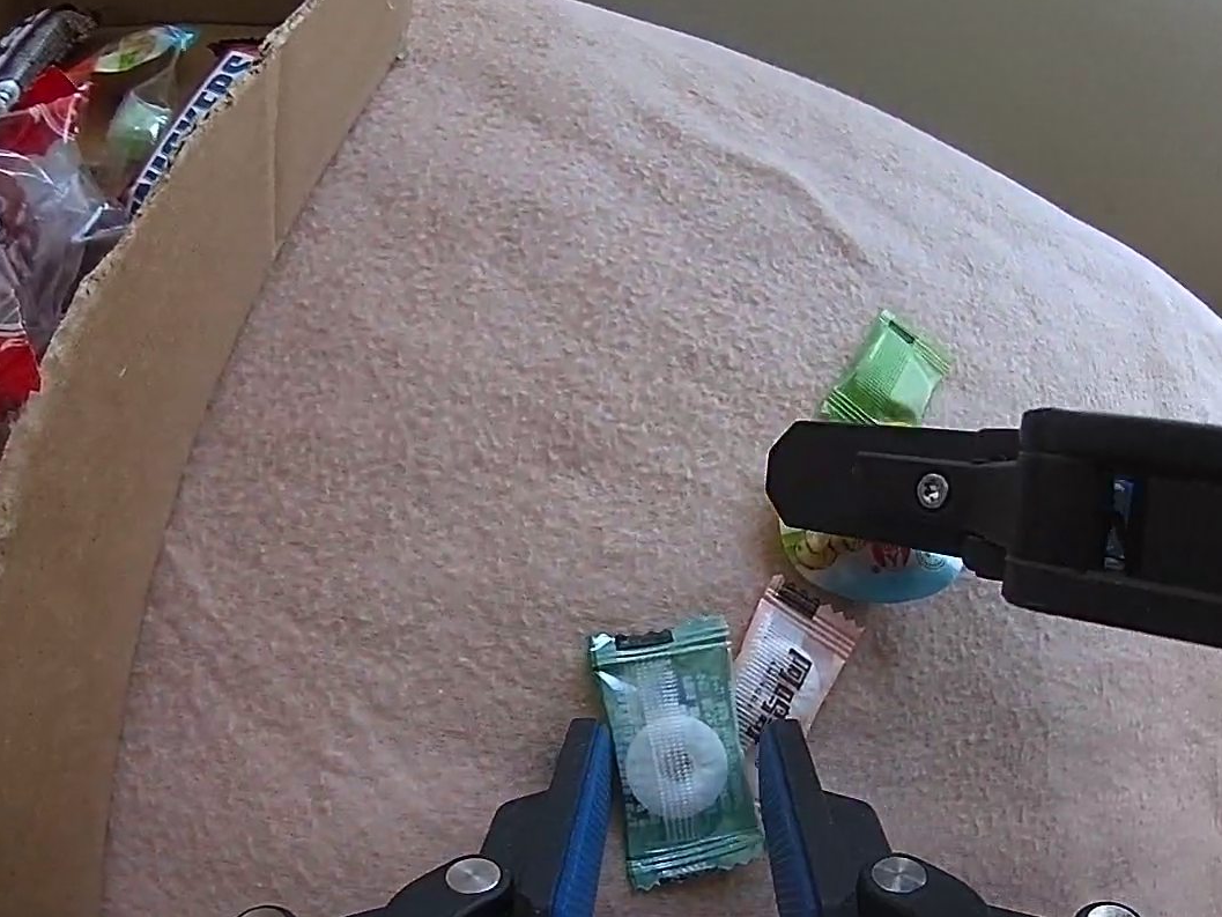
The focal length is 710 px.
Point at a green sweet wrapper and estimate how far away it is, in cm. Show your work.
Pixel: (689, 810)
Endpoints: (657, 632), (699, 873)
Size in the image = √((699 - 657)² + (873 - 632)²) = 245 px
Actual size ≈ 4.5 cm
Depth = focal length × actual size / size in the image = 710 × 4.5 / 245 = 13.0 cm
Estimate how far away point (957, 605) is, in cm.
16.5
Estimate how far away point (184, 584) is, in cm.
10.6
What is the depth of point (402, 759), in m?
0.111
